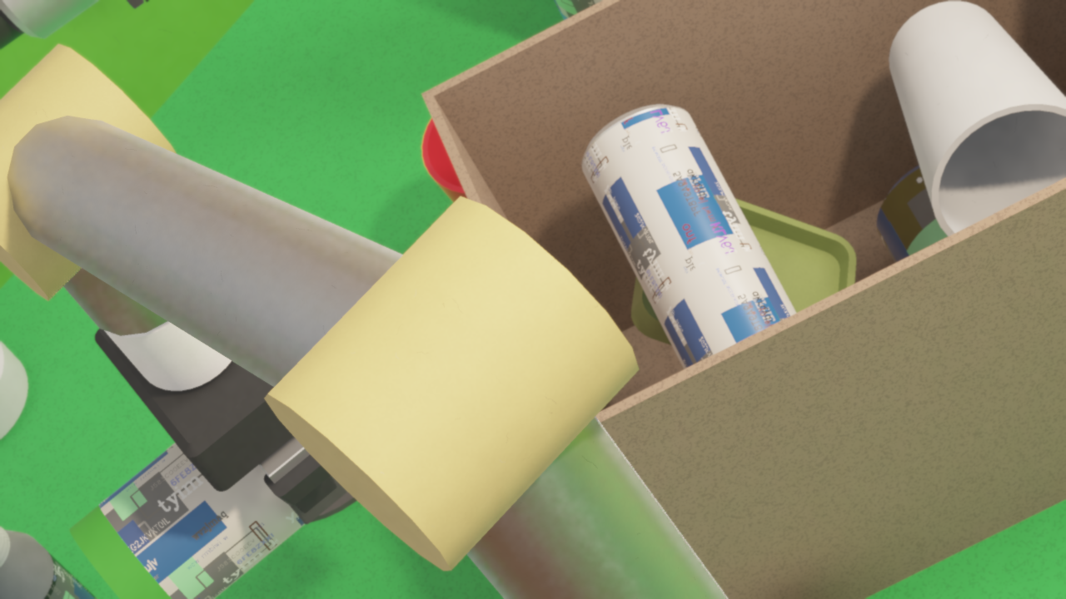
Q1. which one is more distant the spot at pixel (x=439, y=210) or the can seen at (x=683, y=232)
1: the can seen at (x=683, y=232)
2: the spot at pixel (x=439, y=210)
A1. 2: the spot at pixel (x=439, y=210)

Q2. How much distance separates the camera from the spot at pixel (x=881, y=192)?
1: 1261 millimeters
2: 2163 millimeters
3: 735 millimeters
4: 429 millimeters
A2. 1: 1261 millimeters

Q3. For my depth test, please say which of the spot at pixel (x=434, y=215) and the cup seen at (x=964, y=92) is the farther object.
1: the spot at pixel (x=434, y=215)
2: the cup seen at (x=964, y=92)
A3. 1: the spot at pixel (x=434, y=215)

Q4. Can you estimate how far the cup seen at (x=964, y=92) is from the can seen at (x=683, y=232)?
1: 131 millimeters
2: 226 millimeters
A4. 1: 131 millimeters

